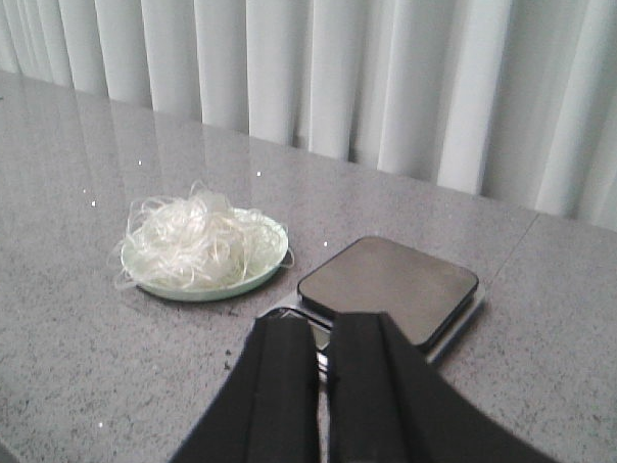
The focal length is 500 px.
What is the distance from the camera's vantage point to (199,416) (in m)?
0.389

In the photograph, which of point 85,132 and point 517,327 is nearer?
point 517,327

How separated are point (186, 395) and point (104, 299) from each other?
0.164 meters

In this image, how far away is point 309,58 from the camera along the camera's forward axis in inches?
34.67

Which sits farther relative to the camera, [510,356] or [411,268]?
[411,268]

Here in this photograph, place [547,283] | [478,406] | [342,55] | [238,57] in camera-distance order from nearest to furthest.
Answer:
[478,406]
[547,283]
[342,55]
[238,57]

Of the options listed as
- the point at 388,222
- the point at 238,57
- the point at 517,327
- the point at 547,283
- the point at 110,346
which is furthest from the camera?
the point at 238,57

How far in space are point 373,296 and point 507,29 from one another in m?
0.427

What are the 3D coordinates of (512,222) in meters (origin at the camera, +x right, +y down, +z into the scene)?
(0.279, -0.013, 0.692)

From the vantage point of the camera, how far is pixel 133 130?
100.7 cm

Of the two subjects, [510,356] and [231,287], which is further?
[231,287]

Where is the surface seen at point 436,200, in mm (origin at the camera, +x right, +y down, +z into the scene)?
(191, -46, 749)

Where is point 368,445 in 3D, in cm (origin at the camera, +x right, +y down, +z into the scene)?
(0.8, 3.0, 7.3)

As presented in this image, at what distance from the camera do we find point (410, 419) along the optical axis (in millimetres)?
74

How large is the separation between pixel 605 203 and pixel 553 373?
0.359 metres

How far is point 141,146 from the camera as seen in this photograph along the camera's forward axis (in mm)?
923

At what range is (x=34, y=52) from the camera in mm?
1292

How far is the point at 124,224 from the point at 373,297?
0.362 m

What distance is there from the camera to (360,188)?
77.9 centimetres

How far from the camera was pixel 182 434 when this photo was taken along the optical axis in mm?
375

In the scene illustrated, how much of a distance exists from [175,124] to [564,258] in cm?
77.5

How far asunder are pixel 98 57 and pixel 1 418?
1.009 m

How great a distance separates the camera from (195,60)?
1.048 metres
